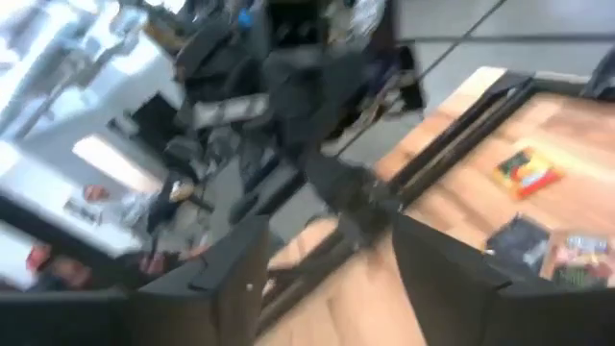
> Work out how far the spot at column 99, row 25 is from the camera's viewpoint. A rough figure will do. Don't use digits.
Three hundred ninety-six centimetres.
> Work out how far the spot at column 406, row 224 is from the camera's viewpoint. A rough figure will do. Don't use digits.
Ten centimetres.
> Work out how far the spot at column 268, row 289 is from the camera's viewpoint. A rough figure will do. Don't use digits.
Sixty-seven centimetres.
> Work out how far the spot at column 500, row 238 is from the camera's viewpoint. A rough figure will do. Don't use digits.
Forty-one centimetres.
